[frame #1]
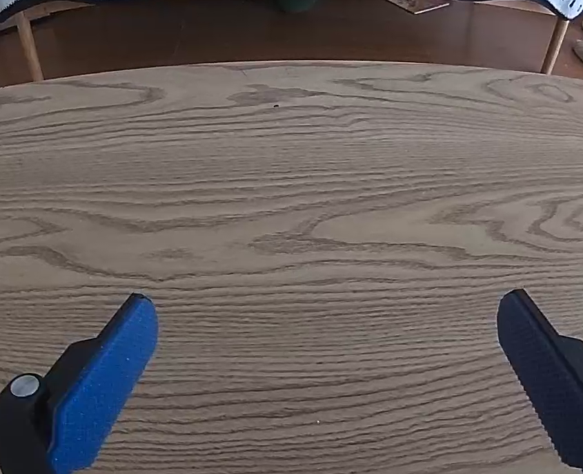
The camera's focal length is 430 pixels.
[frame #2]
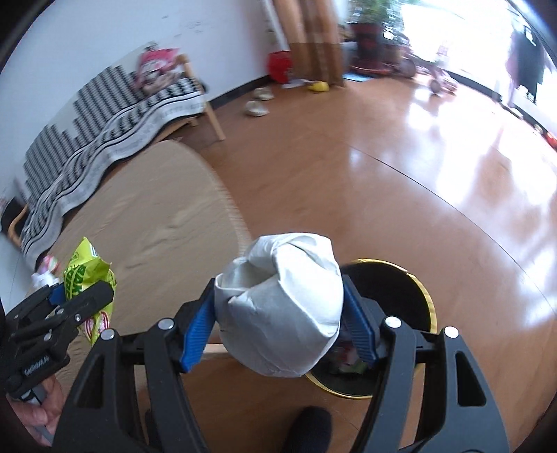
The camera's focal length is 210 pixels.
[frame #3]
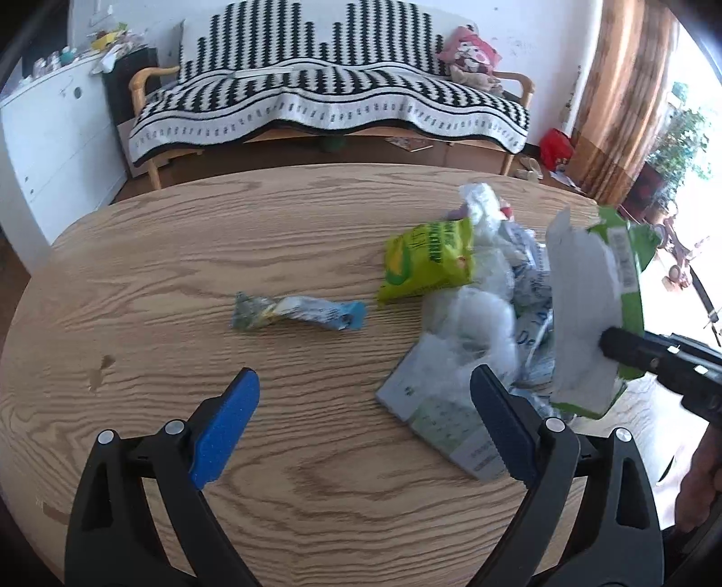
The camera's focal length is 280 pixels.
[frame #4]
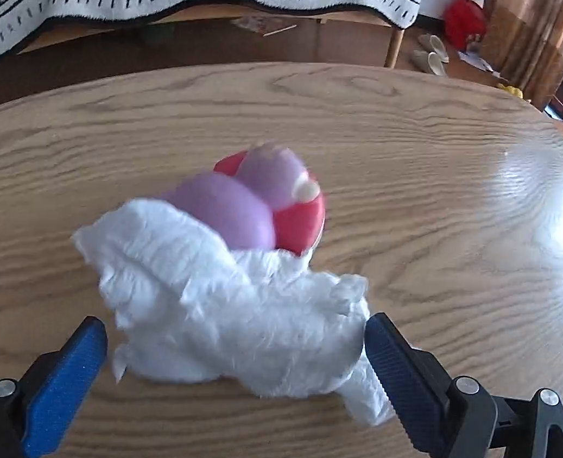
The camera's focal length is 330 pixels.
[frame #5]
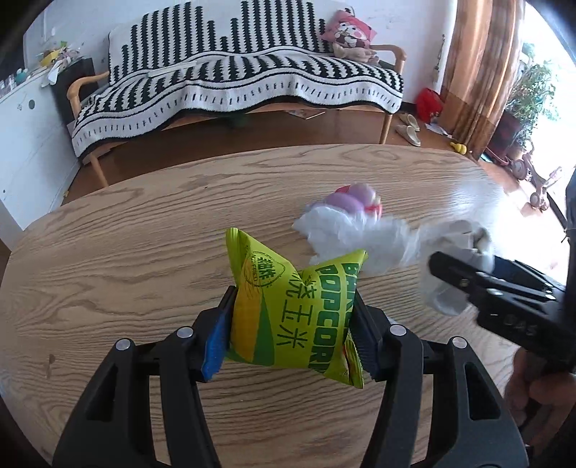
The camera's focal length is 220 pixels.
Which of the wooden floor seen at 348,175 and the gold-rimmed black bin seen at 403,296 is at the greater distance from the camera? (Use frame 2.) That would be the wooden floor.
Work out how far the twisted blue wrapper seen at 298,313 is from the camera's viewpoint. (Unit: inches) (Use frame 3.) 7.7 inches, roughly.
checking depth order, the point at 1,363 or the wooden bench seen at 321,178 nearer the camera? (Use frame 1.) the point at 1,363
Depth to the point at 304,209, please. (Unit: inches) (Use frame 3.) The depth is 11.8 inches.
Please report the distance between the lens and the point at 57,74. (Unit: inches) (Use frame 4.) Estimated at 37.7 inches.
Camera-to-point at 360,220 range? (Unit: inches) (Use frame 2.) That's 28.1 inches.
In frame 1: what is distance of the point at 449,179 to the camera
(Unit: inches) Roughly 11.9 inches.
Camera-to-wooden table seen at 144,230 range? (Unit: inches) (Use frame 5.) The camera is 9.1 inches from the wooden table seen at 144,230.
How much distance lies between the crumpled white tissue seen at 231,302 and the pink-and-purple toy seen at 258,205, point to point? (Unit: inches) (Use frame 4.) They're about 1.6 inches apart.
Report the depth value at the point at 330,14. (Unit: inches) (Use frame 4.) I'd estimate 32.1 inches.
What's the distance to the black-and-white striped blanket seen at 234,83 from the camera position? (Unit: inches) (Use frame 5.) Looks like 27.6 inches.
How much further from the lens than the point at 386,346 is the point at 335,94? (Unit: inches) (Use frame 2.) Depth difference is 52.5 inches.
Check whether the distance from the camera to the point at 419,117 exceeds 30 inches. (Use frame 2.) yes
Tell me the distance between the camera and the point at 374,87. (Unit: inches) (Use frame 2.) It's about 54.6 inches away.
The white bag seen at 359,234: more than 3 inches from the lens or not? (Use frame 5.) yes
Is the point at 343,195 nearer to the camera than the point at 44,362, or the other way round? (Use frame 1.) The point at 44,362 is closer.
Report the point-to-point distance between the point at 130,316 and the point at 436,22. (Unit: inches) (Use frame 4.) ~94.0 inches
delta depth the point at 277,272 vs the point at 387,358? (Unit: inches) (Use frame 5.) Something like 1.2 inches.
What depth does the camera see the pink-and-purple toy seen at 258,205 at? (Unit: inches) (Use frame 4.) 4.8 inches.
